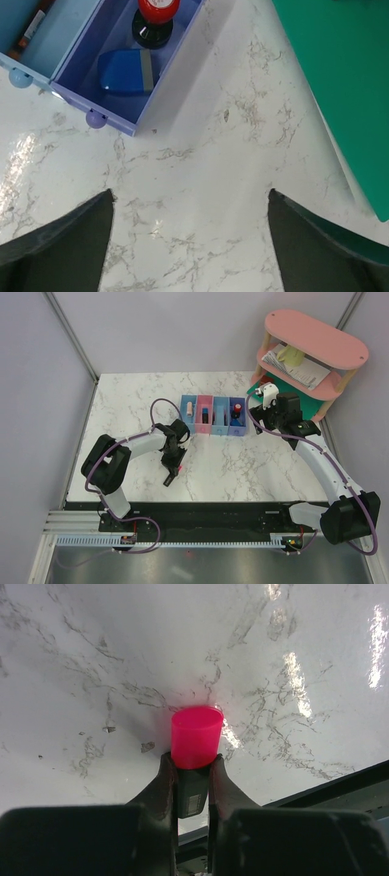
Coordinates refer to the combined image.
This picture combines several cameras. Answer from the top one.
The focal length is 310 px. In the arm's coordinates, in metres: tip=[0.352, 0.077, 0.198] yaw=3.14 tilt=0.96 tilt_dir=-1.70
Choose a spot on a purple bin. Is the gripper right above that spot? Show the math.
Purple bin: at (166, 49)
Spot straight below the gripper: (161, 190)
Error right in the image ≈ 0.005 m
Error up in the image ≈ 0.150 m
Image right, in the arm's axes = (cos(yaw), sin(yaw)) = (cos(3.14), sin(3.14)) = (-1.000, 0.002)
Image up, in the arm's axes = (-sin(yaw), cos(yaw)) = (-0.002, -1.000)
Move = error right × image right + error up × image up = 0.005 × (-1.000, 0.002) + 0.150 × (-0.002, -1.000) = (-0.005, -0.150) m
New position = tip + move = (0.352, 0.077) + (-0.005, -0.150) = (0.347, -0.073) m
Distance to move = √((-0.005)² + (-0.150)²) = 0.150 m
Lined up (within 0.02 m)? 0.150 ≥ 0.02, so no
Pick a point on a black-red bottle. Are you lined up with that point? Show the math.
Black-red bottle: at (157, 3)
Spot straight below the gripper: (161, 190)
Error right in the image ≈ -0.010 m
Error up in the image ≈ 0.156 m
Image right, in the arm's axes = (cos(yaw), sin(yaw)) = (cos(3.14), sin(3.14)) = (-1.000, 0.002)
Image up, in the arm's axes = (-sin(yaw), cos(yaw)) = (-0.002, -1.000)
Move = error right × image right + error up × image up = -0.010 × (-1.000, 0.002) + 0.156 × (-0.002, -1.000) = (0.010, -0.156) m
New position = tip + move = (0.352, 0.077) + (0.010, -0.156) = (0.362, -0.079) m
Distance to move = √(0.010² + (-0.156)²) = 0.156 m
Lined up (within 0.02 m)? 0.156 ≥ 0.02, so no
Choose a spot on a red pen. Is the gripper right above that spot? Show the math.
Red pen: at (39, 14)
Spot straight below the gripper: (161, 190)
Error right in the image ≈ -0.121 m
Error up in the image ≈ 0.173 m
Image right, in the arm's axes = (cos(yaw), sin(yaw)) = (cos(3.14), sin(3.14)) = (-1.000, 0.002)
Image up, in the arm's axes = (-sin(yaw), cos(yaw)) = (-0.002, -1.000)
Move = error right × image right + error up × image up = -0.121 × (-1.000, 0.002) + 0.173 × (-0.002, -1.000) = (0.121, -0.173) m
New position = tip + move = (0.352, 0.077) + (0.121, -0.173) = (0.473, -0.096) m
Distance to move = √(0.121² + (-0.173)²) = 0.211 m
Lined up (within 0.02 m)? 0.211 ≥ 0.02, so no
